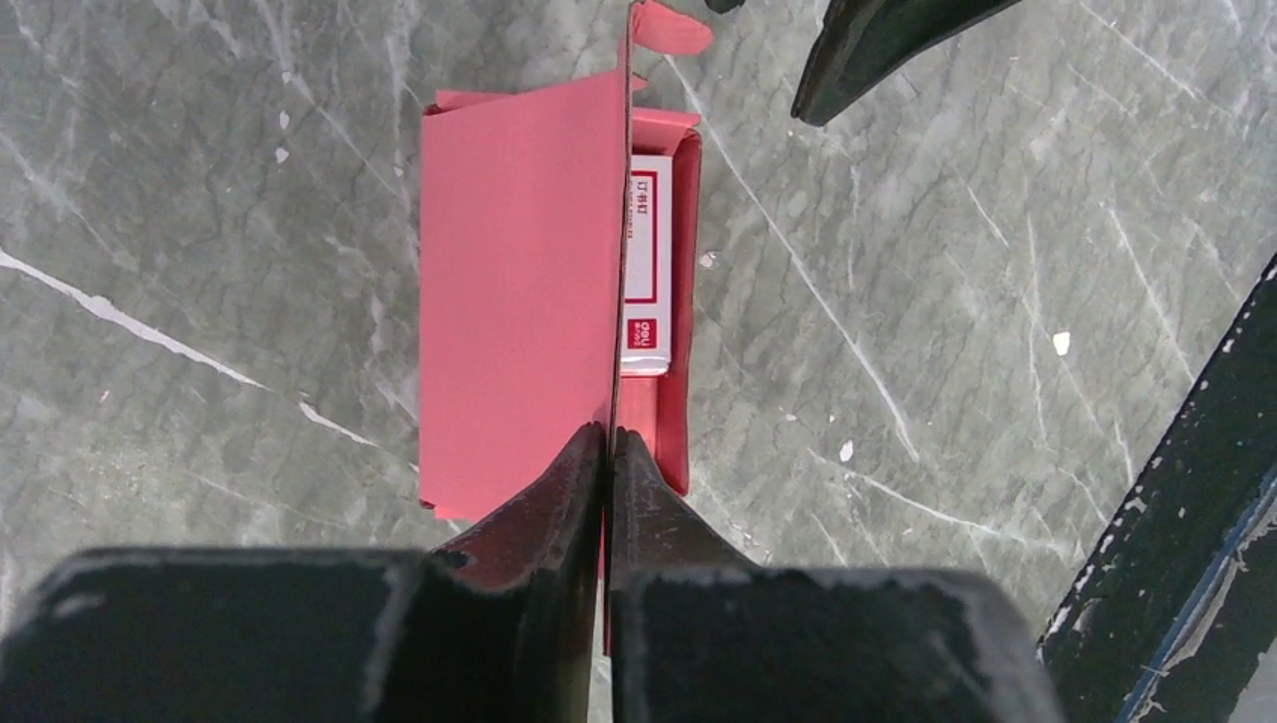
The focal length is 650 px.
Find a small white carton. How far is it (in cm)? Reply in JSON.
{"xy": [645, 320], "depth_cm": 20.6}
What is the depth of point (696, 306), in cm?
23.9
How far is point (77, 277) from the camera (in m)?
0.198
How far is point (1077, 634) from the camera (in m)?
0.294
